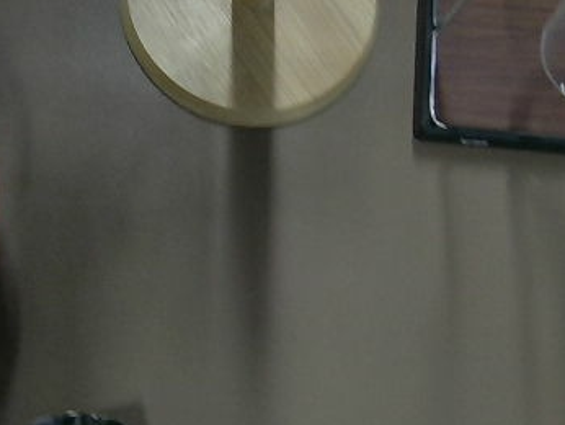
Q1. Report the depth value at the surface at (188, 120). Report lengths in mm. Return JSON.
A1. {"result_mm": 432}

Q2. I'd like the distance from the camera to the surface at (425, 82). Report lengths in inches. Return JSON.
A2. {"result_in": 17.8}

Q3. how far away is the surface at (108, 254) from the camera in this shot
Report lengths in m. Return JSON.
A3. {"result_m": 0.410}

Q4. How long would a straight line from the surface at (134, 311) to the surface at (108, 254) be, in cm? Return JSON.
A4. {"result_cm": 3.5}

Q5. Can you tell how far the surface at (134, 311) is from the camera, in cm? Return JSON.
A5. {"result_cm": 40.5}

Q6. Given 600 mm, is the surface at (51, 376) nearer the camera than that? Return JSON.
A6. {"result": true}

